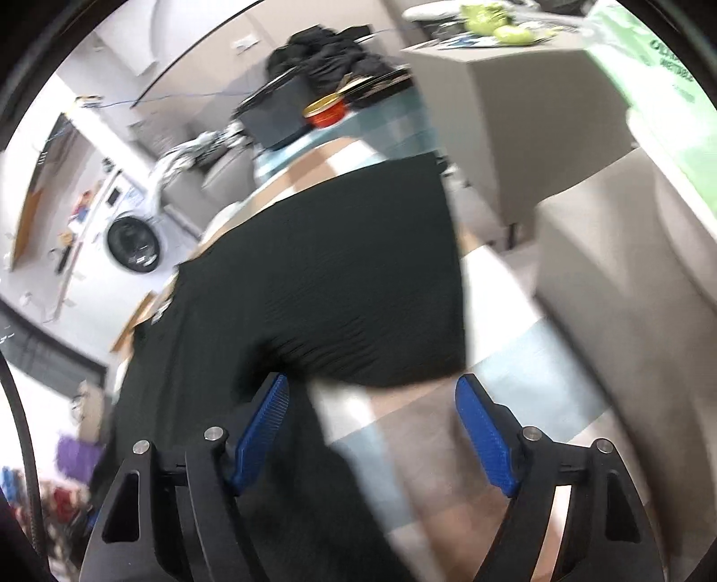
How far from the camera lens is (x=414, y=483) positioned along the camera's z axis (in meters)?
0.135

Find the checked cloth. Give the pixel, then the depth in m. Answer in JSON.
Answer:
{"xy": [448, 430], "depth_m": 0.142}

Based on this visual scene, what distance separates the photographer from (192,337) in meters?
0.293

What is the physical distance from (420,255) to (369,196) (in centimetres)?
10.0

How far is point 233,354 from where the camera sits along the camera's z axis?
9.37 inches

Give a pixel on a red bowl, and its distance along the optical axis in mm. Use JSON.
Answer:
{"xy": [324, 112], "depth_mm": 666}

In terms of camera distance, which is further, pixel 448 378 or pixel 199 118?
pixel 199 118

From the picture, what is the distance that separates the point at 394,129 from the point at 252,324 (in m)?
0.797

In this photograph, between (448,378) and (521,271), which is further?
(521,271)

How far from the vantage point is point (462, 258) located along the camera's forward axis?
0.620ft

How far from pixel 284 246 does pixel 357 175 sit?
115 mm

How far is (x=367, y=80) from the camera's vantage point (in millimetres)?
704

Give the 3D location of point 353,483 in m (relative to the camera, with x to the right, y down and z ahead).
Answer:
(-0.009, 0.110, 0.146)

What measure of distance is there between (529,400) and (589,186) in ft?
0.418

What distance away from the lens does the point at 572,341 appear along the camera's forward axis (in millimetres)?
129

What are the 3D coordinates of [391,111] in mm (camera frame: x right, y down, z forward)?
(73, -610, 692)

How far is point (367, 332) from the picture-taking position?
0.594 feet

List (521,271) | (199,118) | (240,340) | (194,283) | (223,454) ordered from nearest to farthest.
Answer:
(223,454) < (240,340) < (194,283) < (521,271) < (199,118)

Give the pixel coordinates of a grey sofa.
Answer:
[628, 278]

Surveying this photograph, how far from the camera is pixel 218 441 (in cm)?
6.7
